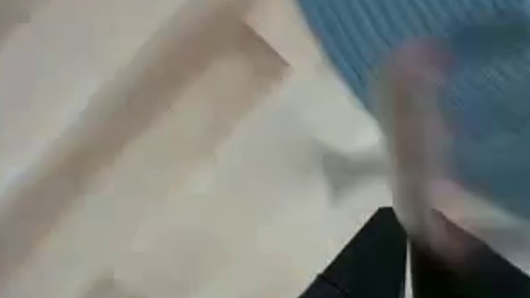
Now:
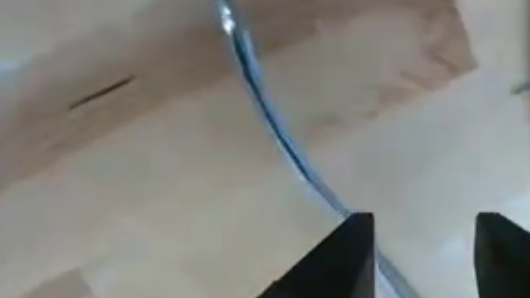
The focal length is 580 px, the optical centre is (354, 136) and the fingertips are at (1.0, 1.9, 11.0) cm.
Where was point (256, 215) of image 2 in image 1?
[200, 204]
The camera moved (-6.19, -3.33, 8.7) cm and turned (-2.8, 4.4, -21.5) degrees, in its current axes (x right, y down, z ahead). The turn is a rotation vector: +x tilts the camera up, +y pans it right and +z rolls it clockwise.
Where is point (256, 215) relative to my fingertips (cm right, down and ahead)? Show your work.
Same point in image 1: (200, 204)
Lens distortion: small
Without the rotation = (200, 204) rotated by (2.8, -4.4, 21.5) degrees = (143, 107)
Shift in x = 143 - 256 = -113 px
Pixels from centre = 143 - 354 = -211 px
Depth = (focal length * move right - pixels from centre * move ahead) / shift = (580 * (-6.19) - (-211) * 8.7) / (-113) = (-3590.2 - (-1835.7)) / (-113) = -1754.5 / (-113) = 15.5 cm
Right of the camera = (x - centre x) * depth / focal length = (256 - 354) * 15.5 / 580 = -2.6 cm
Down from the camera = (y - centre y) * depth / focal length = (215 - 136) * 15.5 / 580 = 2.1 cm
Offset = (right, down, depth) - fingertips = (-2.6, 2.1, 15.5) - (1.0, 1.9, 11.0) = (-3.6, 0.2, 4.5) cm
Is that point where the fingertips would close? no
